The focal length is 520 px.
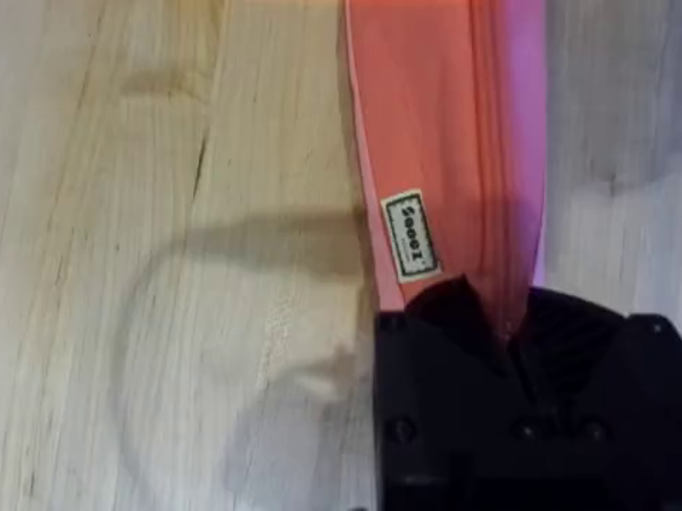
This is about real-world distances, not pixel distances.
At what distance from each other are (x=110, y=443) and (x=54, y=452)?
0.088 ft

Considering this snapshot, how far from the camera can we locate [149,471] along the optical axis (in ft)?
0.830

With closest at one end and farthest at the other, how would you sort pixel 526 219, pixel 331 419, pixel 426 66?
pixel 526 219, pixel 426 66, pixel 331 419

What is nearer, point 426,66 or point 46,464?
point 426,66

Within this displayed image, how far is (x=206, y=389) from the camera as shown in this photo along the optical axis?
0.256 meters

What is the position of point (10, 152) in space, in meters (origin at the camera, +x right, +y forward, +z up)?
(-0.166, 0.270, 0.052)

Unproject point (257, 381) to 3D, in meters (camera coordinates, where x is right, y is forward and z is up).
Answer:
(-0.040, 0.255, -0.062)

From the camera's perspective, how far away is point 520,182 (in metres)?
0.176

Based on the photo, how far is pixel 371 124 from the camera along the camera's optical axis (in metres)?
0.217

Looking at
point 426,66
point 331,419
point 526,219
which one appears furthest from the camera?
point 331,419

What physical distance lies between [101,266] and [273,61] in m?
0.135

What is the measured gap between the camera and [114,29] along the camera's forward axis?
0.899ft

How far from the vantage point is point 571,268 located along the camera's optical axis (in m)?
0.256

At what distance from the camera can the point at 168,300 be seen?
26.0cm

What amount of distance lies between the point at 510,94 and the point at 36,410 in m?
0.257

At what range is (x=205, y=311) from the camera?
0.259 metres

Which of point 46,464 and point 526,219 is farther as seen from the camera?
point 46,464

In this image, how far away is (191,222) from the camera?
26.4 cm

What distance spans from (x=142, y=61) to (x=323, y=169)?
108 millimetres

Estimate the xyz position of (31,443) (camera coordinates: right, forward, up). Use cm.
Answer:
(-14.9, 25.6, -9.1)

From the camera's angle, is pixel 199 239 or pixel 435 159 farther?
pixel 199 239

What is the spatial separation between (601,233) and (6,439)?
1.018ft

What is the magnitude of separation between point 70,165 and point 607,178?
0.273m
